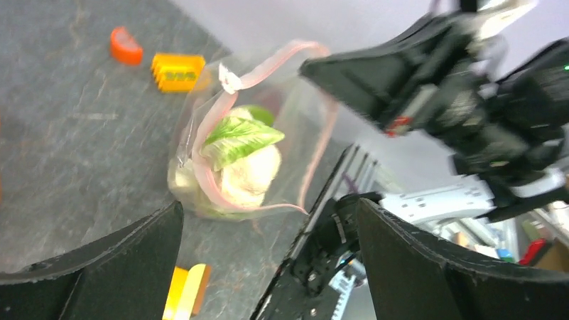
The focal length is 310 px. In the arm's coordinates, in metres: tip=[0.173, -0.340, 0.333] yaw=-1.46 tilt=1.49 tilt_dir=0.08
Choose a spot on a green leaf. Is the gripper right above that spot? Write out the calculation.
Green leaf: pixel (239, 136)
Spot straight below the gripper: (155, 313)
Error right in the picture ≈ 0.008 m
Error up in the picture ≈ 0.104 m
Picture right, in the arm's axes = (cos(yaw), sin(yaw)) = (cos(-1.46), sin(-1.46)) = (0.111, -0.994)
Picture up, in the arm's axes = (-sin(yaw), cos(yaw)) = (0.994, 0.111)
Move = error right × picture right + error up × picture up = 0.008 × (0.111, -0.994) + 0.104 × (0.994, 0.111) = (0.104, 0.004) m
Goal = tip + move = (0.173, -0.340) + (0.104, 0.004) = (0.277, -0.336) m
Length of the move = √(0.104² + 0.004²) = 0.104 m
Lined up (within 0.02 m)? 0.104 ≥ 0.02, so no
